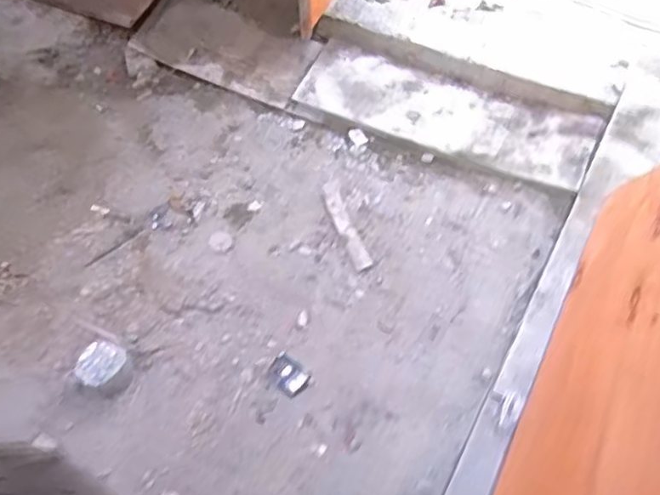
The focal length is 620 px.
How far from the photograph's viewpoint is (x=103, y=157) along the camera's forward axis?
73.96 inches

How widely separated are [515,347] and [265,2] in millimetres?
1385

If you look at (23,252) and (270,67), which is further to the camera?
(270,67)

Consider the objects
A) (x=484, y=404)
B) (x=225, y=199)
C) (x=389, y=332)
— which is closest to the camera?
(x=484, y=404)

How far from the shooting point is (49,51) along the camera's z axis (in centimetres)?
211.1

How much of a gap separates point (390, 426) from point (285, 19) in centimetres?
136.3

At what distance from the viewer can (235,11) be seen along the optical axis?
2.141 meters

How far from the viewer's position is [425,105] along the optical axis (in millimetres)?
1965

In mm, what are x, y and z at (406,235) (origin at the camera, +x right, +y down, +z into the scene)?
(218, -35, 1754)

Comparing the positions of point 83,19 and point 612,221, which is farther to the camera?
point 83,19

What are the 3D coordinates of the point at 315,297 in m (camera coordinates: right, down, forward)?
(-0.040, 0.133, 1.652)

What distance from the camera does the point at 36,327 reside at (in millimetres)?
1608

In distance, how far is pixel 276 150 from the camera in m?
1.926

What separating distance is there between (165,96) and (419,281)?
3.462 feet

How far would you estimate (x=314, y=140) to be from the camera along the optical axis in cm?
194.1

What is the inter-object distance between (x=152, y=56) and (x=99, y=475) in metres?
1.374

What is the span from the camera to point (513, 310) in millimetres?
1547

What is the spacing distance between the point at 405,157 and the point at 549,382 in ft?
2.699

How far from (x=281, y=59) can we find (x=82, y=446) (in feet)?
4.362

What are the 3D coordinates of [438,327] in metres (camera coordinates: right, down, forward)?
(0.279, 0.207, 1.585)

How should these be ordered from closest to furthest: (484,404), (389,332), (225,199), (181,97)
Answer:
(484,404), (389,332), (225,199), (181,97)

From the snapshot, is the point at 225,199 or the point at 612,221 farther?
the point at 225,199

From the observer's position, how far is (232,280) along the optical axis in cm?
167.8
